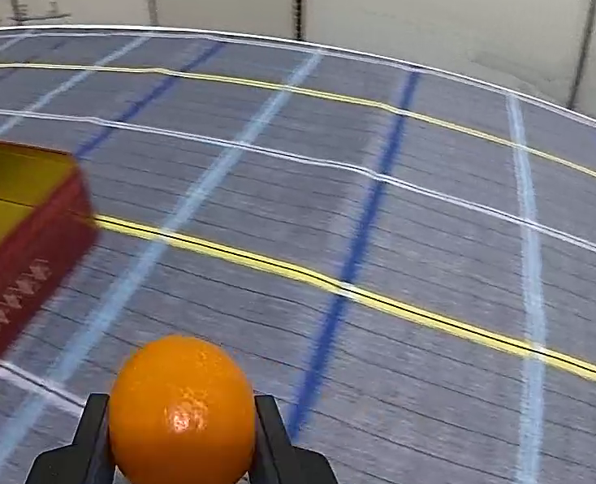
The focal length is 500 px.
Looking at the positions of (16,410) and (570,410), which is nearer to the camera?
(16,410)

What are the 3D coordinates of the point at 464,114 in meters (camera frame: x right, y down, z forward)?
(0.152, -0.113, 0.418)

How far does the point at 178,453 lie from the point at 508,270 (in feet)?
0.761

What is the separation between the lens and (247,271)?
25.3cm

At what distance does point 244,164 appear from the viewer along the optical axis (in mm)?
328

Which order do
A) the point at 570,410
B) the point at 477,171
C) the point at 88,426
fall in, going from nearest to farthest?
the point at 88,426 → the point at 570,410 → the point at 477,171

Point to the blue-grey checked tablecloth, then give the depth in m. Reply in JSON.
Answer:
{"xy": [465, 256], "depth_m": 0.274}

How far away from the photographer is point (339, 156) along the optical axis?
1.130ft

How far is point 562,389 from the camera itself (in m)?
0.210

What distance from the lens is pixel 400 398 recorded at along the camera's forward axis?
0.663 ft

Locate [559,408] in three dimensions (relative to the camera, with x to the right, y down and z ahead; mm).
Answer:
(127, 72, 202)

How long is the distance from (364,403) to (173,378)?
0.402 feet

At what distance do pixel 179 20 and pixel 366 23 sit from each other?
488mm

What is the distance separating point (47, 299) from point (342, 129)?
0.246 meters

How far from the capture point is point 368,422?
0.193 metres

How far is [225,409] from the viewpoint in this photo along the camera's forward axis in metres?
0.096

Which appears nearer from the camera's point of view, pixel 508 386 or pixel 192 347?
pixel 192 347

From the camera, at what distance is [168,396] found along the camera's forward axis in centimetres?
9.3
